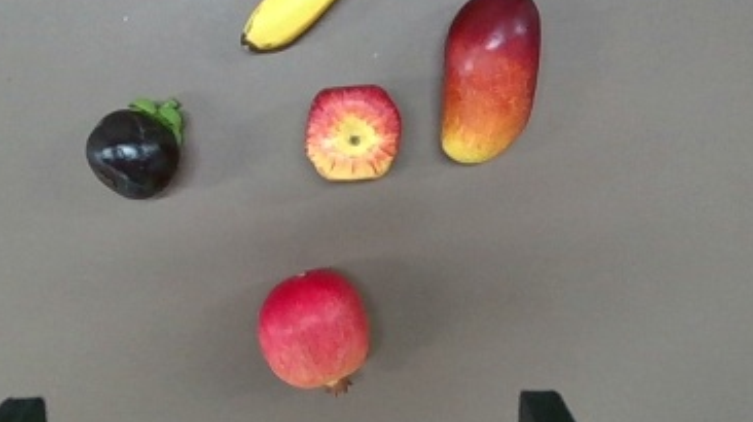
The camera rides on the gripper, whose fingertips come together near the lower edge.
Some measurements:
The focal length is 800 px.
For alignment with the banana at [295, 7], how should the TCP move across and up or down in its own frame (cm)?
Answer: 2.0 cm left; 9.8 cm up
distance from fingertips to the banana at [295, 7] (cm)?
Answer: 38.7 cm
